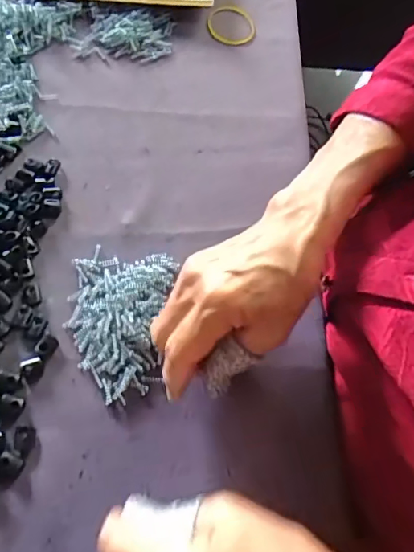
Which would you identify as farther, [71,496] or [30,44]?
[30,44]

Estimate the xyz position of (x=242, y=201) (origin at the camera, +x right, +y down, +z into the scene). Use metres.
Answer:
(0.028, -0.061, 0.388)

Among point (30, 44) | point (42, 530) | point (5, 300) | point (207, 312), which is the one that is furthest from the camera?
point (30, 44)

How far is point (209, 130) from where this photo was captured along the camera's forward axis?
0.403 m

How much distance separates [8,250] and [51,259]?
32 mm

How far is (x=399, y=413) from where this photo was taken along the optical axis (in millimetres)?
294

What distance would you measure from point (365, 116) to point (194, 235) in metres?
0.147

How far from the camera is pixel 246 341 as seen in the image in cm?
29.5

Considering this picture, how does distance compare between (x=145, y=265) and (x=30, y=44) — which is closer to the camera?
(x=145, y=265)

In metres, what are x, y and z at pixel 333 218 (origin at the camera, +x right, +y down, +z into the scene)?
(0.075, -0.035, 0.296)

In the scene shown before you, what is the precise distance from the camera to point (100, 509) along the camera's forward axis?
31.3 cm

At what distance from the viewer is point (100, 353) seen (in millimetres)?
334

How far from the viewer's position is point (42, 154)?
379 millimetres

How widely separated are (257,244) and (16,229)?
18.2 cm

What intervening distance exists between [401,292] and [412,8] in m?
0.587

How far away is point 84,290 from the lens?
0.348 m

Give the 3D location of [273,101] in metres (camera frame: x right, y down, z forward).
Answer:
(0.059, -0.155, 0.416)

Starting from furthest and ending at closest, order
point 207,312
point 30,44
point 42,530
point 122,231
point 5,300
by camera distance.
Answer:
point 30,44 > point 122,231 > point 5,300 > point 42,530 > point 207,312

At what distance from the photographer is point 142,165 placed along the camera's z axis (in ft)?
1.282

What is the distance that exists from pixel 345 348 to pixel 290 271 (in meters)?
0.085

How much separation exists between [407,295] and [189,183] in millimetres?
183

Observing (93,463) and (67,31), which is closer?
(93,463)

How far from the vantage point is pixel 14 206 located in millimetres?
359
